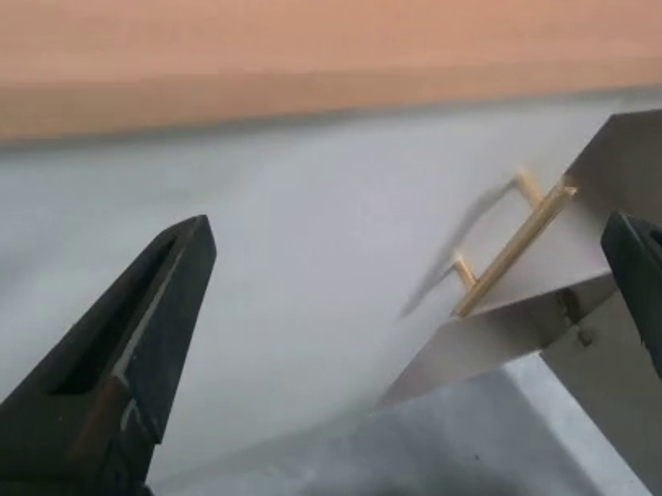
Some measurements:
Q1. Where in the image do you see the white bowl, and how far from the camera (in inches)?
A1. The camera can't see the white bowl from here.

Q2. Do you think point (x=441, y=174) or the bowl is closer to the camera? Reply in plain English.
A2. I can't find the bowl in this picture.

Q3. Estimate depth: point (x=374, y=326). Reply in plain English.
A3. Roughly 15.6 in.

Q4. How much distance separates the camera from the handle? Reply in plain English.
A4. About 12.8 in from the camera.

